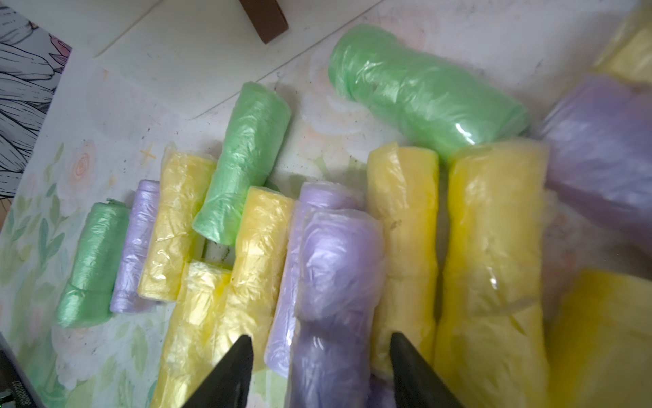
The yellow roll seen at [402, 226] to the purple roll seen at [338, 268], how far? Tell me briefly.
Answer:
I get 38 mm.
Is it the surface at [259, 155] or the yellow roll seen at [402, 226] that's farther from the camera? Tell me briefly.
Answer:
I'd go with the surface at [259, 155].
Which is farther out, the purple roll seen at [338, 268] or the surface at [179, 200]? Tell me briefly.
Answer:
I think the surface at [179, 200].
